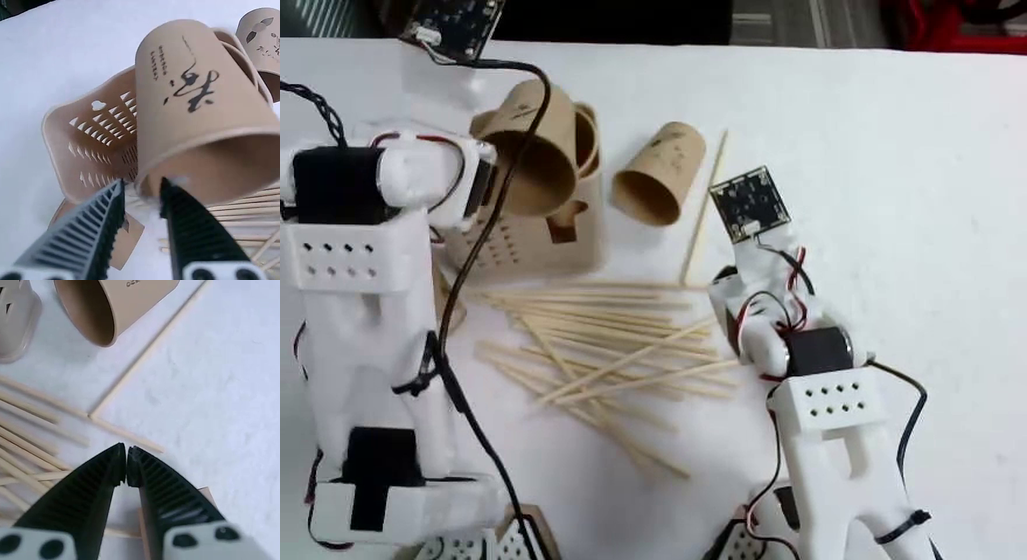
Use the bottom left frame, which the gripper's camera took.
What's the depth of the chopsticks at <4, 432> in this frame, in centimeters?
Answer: 20.1 cm
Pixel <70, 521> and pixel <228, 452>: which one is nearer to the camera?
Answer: Pixel <70, 521>
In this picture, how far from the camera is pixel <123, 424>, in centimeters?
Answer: 22.0 cm
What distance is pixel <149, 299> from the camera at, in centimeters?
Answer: 20.4 cm
